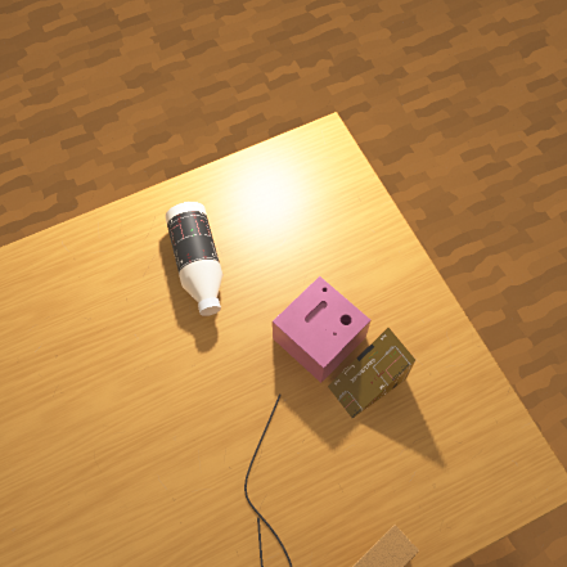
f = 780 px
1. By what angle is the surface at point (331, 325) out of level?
About 1 deg.
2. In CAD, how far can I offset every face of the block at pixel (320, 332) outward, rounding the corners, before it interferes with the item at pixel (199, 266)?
About 8 cm.
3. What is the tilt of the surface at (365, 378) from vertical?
About 49 deg.
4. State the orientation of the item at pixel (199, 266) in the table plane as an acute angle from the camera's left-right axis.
About 74 deg.
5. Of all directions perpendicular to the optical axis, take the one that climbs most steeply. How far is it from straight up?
About 66 deg.
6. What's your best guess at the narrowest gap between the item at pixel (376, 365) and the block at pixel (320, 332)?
About 1 cm.
